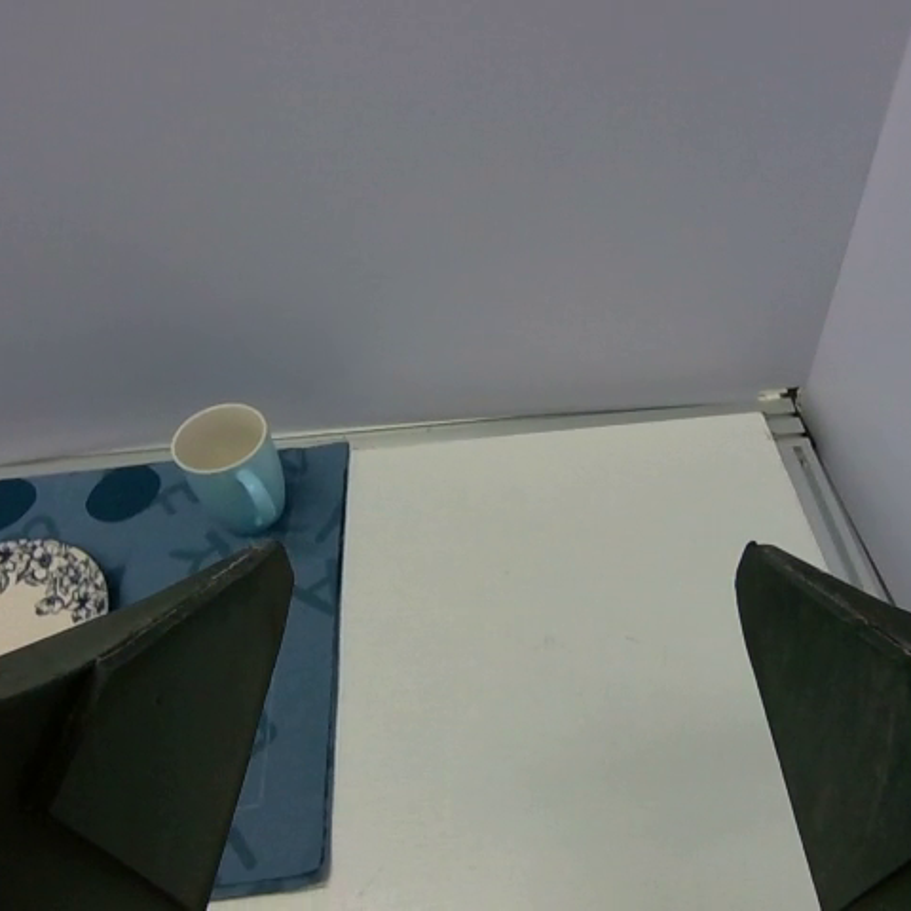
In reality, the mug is 7.7 cm wide.
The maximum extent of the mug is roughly 11.7 cm.
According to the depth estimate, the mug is 67.5 cm from the camera.
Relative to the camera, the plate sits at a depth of 65.7 cm.
